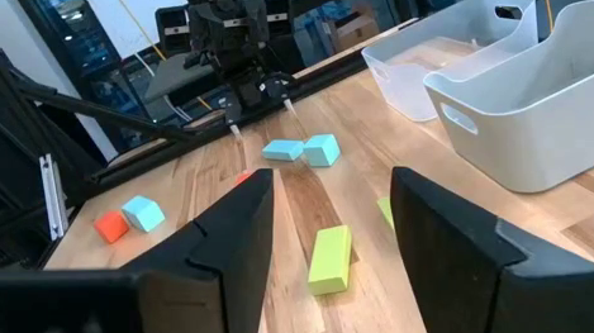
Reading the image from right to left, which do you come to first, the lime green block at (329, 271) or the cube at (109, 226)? The lime green block
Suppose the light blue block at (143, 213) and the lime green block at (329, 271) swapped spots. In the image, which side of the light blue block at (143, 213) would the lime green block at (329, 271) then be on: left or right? Left
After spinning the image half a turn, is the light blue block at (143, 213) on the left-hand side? No
